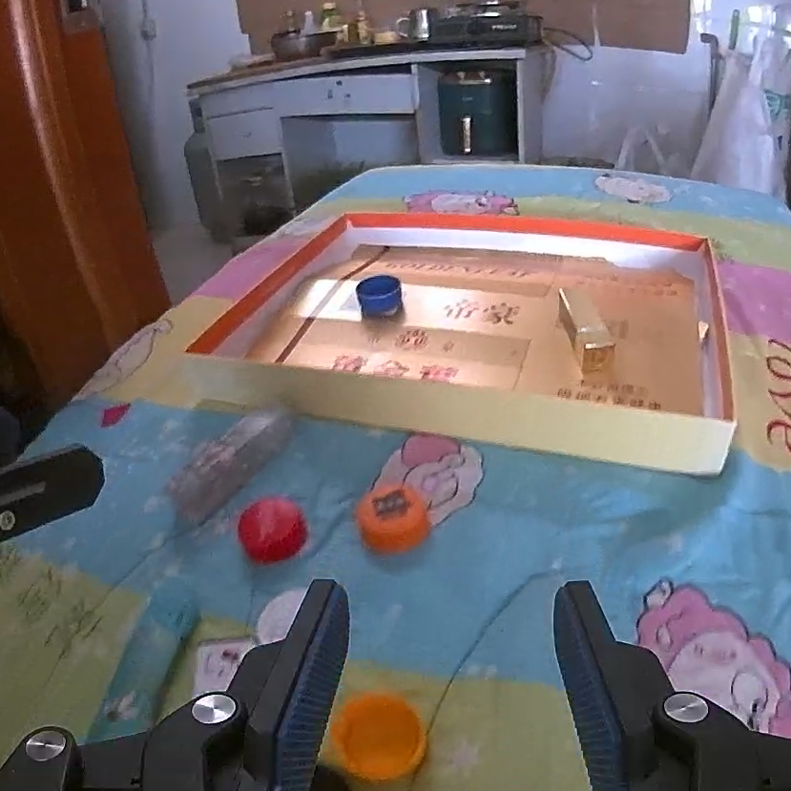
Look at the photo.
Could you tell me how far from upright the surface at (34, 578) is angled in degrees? 90
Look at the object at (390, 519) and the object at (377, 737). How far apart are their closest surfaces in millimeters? 70
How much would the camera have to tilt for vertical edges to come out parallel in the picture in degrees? 36
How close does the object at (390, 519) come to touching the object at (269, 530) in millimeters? 24
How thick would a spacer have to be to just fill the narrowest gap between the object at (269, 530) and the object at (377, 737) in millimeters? 79
